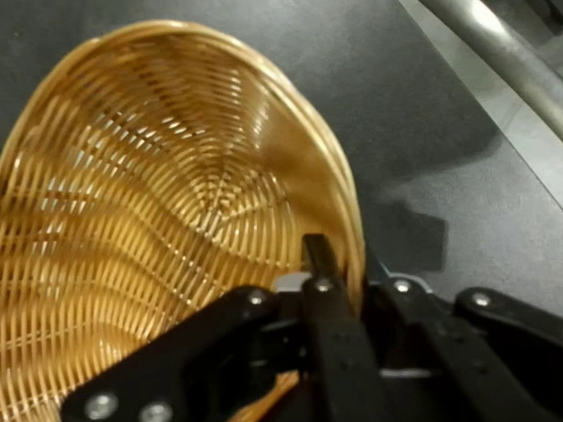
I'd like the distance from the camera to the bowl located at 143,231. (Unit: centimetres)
23.0 cm or so.
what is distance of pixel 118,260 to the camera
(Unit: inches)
It's about 9.1 in away.
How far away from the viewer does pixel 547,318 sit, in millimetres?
Estimated at 118 mm.
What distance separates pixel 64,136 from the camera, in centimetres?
About 19.8 cm.
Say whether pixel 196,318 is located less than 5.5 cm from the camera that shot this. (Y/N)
N
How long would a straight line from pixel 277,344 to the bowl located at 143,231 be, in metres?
Estimated: 0.130 m.
